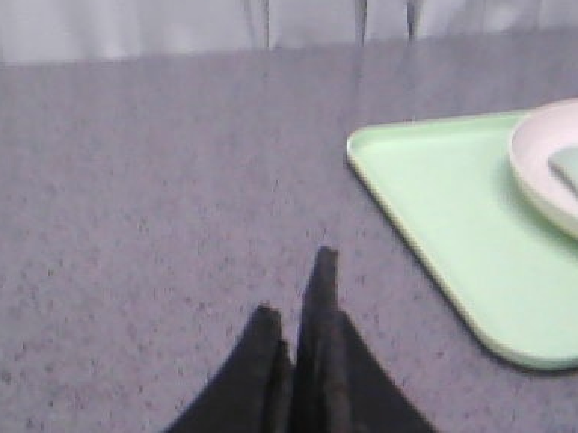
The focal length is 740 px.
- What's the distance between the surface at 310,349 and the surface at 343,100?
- Around 0.572 metres.
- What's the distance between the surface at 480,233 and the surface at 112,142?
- Around 0.294 metres.
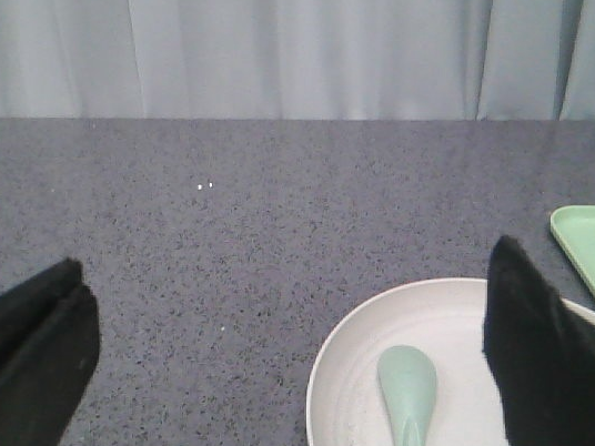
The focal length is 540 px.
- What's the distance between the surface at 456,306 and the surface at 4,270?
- Around 0.361 metres.
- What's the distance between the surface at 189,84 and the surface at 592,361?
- Around 0.682 metres.
